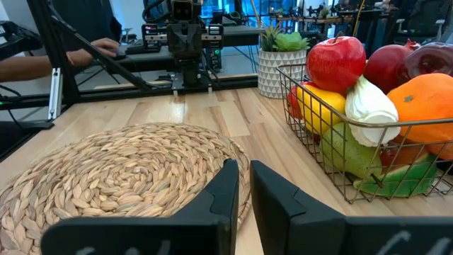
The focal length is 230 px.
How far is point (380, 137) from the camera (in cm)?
22.6
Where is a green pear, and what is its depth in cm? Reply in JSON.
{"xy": [359, 154], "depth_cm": 28.5}
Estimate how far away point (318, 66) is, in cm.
34.7
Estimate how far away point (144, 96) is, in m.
0.705
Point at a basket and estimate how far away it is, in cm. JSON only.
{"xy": [403, 172], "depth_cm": 27.8}
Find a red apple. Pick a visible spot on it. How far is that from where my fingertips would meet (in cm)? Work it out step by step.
Where the fingertips would meet: at (248, 167), depth ≈ 10.9 cm
Red apple: at (337, 59), depth ≈ 32.4 cm
Ahead = object depth − fingertip depth = 32.4 − 10.9 = 21.5 cm
Right of the fingertips ≈ 14.9 cm
Down from the fingertips ≈ -11.7 cm
Straight-line distance = √(ahead² + right² + down²) = √(21.5² + 14.9² + (-11.7)²) = 28.7 cm
